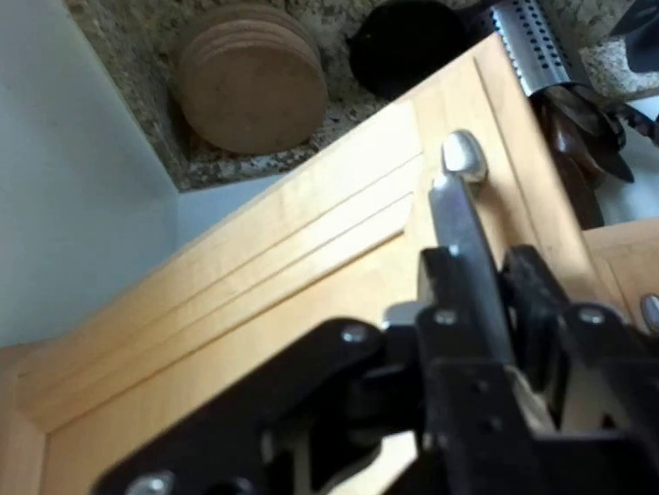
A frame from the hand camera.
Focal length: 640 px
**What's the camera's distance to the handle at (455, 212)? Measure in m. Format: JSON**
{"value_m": 0.178}

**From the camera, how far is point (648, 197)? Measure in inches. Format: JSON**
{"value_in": 29.4}

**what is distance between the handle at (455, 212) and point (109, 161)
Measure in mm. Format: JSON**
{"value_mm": 576}

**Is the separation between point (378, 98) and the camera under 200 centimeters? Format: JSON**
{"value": true}

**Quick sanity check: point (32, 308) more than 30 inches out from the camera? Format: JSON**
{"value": false}

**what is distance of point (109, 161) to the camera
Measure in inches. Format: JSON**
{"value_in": 26.9}

